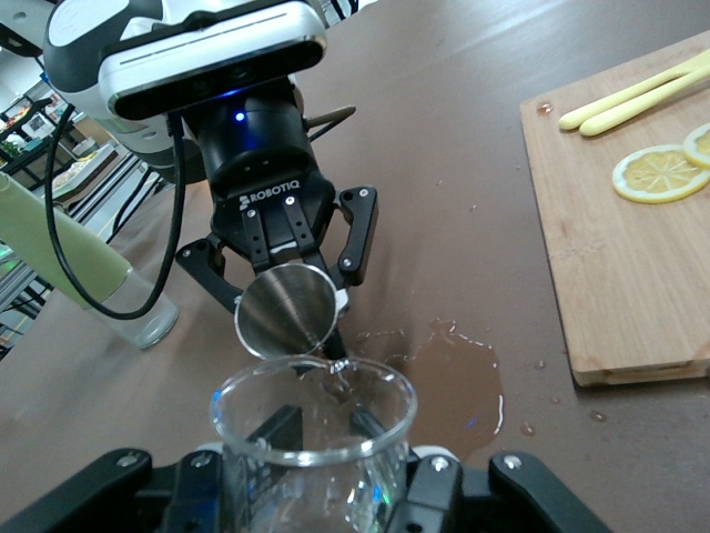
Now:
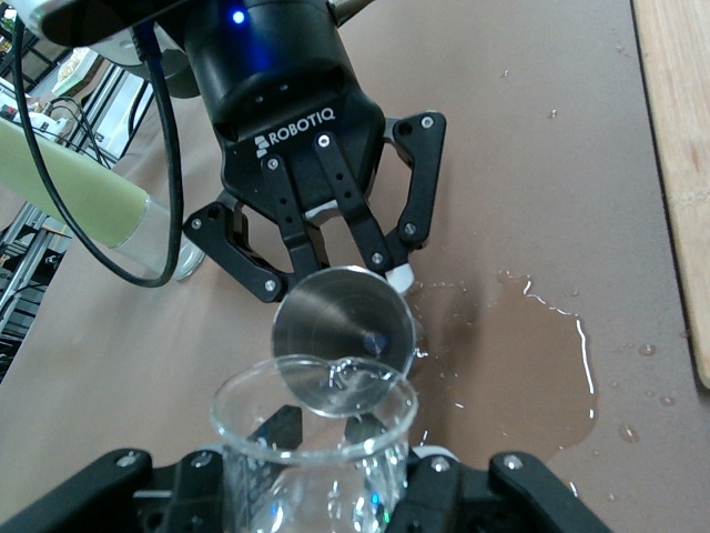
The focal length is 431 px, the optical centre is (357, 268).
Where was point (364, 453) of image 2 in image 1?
moved
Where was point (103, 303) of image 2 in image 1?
[57, 377]
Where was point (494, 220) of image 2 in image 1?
[427, 282]
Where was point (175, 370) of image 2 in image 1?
[127, 429]
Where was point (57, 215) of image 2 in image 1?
[44, 272]
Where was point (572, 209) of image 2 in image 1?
[486, 271]
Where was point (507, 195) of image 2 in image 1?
[438, 264]
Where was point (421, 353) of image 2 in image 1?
hidden
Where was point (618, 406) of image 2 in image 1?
[520, 410]
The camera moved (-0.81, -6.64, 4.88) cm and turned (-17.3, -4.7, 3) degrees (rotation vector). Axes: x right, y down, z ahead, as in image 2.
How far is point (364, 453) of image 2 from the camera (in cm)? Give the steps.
In image 1: it moved, so can't triangulate
Depth by eye ≈ 10.0 cm
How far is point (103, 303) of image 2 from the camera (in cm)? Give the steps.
In image 1: (57, 377)
Lens distortion: small
Without the rotation = (57, 377) rotated by (17.3, 4.7, -3) degrees = (118, 256)
Disparity in y = 256 - 303 = -47 px
Pixels from centre = 256 - 268 = -12 px
Depth = (focal length * move down - pixels from centre * move ahead) / disparity = (431 * (-6.64) - (-12) * 4.88) / (-47) = (-2861.84 - (-58.56)) / (-47) = -2803.28 / (-47) = 59.6 cm
